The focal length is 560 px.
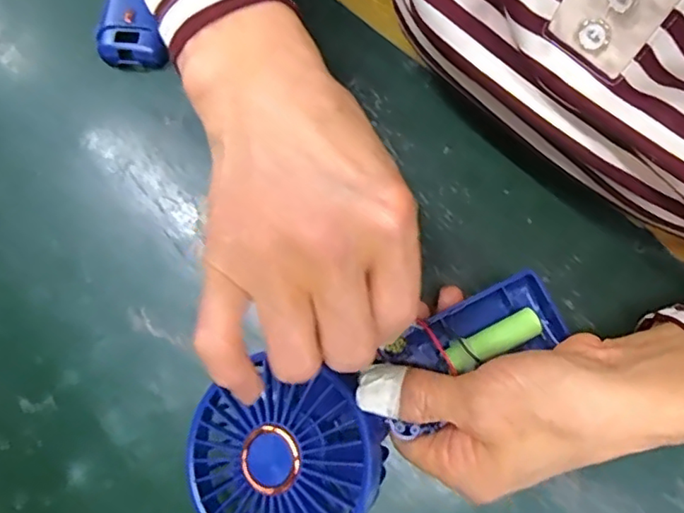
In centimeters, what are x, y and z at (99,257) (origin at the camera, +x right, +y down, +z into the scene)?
(-13.3, -0.1, 33.5)

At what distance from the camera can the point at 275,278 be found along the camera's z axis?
7.30 inches

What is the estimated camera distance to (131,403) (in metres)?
0.315

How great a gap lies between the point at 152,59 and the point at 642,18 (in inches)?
11.03

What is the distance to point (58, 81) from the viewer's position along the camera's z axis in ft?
1.178

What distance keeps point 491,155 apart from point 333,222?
174 millimetres

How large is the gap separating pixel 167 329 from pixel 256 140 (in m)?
0.162

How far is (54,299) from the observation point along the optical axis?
331 millimetres

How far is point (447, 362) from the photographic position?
26.0 cm

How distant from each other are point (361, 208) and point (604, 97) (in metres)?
0.115

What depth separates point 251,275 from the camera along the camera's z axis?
0.186 m

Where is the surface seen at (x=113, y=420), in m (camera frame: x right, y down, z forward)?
(-0.115, 0.082, 0.314)

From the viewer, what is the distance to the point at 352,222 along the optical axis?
18.2 cm

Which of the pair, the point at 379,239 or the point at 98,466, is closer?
the point at 379,239

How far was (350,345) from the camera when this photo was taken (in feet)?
0.654

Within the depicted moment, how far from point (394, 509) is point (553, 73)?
219mm

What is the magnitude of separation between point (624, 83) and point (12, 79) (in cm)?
35.4

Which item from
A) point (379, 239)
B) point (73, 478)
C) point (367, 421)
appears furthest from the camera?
point (73, 478)

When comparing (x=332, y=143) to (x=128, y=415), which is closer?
(x=332, y=143)

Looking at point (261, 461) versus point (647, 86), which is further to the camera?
point (261, 461)

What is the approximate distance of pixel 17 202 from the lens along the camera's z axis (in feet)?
1.136

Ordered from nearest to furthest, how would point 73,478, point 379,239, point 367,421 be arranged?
1. point 379,239
2. point 367,421
3. point 73,478

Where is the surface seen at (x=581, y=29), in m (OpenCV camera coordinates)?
(0.097, -0.091, 0.208)
